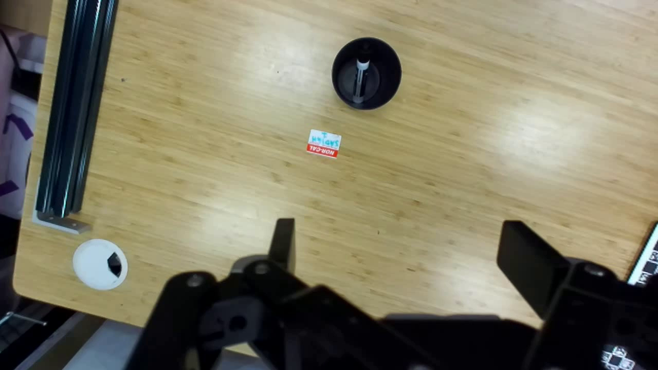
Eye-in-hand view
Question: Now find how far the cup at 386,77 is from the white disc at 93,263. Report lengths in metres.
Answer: About 0.585 m, straight-line.

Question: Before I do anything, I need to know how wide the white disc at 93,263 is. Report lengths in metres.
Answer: The white disc at 93,263: about 0.096 m.

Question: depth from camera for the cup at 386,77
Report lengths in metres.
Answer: 0.537 m or so.

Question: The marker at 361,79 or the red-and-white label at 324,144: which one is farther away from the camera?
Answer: The red-and-white label is deeper.

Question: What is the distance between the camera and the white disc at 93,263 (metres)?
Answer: The depth is 0.660 m.

